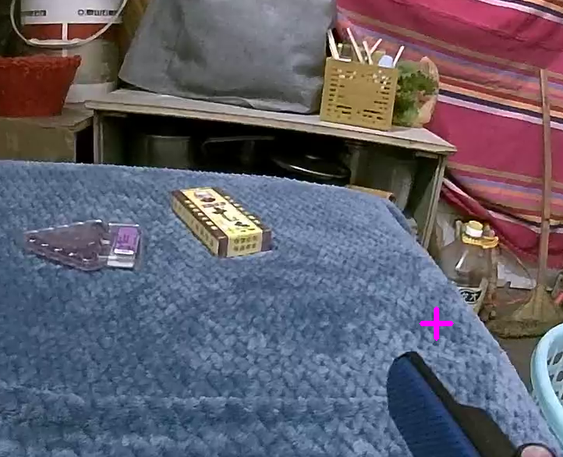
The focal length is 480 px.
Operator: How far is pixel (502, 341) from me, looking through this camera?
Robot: Maybe 50.8 in.
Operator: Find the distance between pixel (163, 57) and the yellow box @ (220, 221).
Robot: About 29.2 in, straight-line.
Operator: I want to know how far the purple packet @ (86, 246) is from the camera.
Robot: It's 15.8 in away.
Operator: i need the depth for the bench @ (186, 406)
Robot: 9.8 in, roughly.
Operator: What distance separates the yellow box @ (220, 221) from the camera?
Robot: 18.2 in, roughly.
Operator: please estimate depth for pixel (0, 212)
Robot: Approximately 17.7 in.
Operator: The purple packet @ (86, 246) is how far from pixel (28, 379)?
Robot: It's about 6.9 in.
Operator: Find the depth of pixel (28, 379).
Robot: About 9.6 in from the camera.
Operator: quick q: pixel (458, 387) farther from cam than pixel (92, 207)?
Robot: No
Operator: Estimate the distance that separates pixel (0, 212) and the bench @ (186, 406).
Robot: It comes to 13.3 in.
